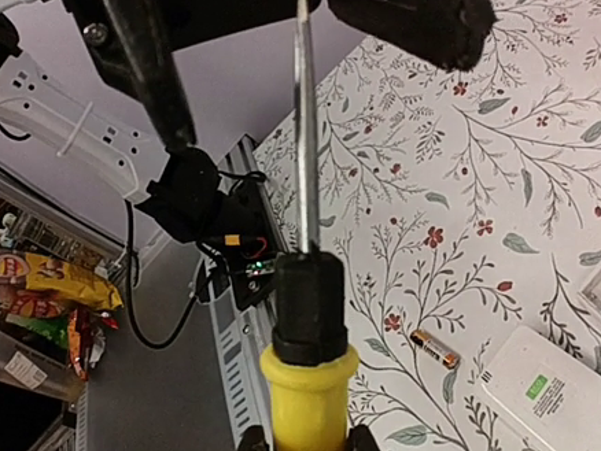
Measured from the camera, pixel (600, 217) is 10.8 inches away.
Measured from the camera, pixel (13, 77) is 14.2 inches away.
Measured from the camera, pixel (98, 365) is 28.0 inches away.
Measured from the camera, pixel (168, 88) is 3.7 inches away.
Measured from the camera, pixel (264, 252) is 20.4 inches away.
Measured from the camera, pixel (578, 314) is 10.1 inches away.
